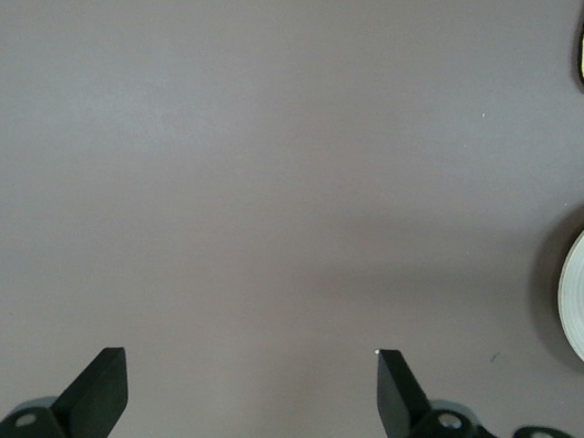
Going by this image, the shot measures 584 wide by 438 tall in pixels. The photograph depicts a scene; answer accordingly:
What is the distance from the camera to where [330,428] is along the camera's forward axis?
0.696m

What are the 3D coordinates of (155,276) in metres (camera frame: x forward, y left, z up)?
(0.651, 0.209, -0.089)

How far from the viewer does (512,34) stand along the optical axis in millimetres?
617

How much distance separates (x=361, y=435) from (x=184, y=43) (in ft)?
2.193

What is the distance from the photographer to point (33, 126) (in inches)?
24.11

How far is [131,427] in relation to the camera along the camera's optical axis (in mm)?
686

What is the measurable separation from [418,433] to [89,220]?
631 mm

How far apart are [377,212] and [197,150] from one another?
28.3cm

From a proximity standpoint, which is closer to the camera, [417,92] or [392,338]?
[417,92]

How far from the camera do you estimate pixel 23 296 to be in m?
0.649

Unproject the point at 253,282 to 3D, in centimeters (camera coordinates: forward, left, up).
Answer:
(65.7, 5.9, -9.7)

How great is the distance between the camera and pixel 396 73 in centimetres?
61.9

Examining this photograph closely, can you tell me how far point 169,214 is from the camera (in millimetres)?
637

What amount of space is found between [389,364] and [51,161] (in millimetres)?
634

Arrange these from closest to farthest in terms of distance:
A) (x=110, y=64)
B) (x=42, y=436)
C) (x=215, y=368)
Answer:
(x=42, y=436) → (x=110, y=64) → (x=215, y=368)

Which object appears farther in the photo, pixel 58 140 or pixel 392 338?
pixel 392 338

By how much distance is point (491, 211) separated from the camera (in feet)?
2.146

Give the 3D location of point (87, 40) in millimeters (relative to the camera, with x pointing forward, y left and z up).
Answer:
(598, 294, 258)

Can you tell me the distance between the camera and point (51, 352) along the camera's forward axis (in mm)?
663

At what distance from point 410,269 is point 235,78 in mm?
388

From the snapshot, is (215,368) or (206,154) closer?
(206,154)

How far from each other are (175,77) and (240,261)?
0.287m

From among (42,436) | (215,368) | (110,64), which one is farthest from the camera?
(215,368)
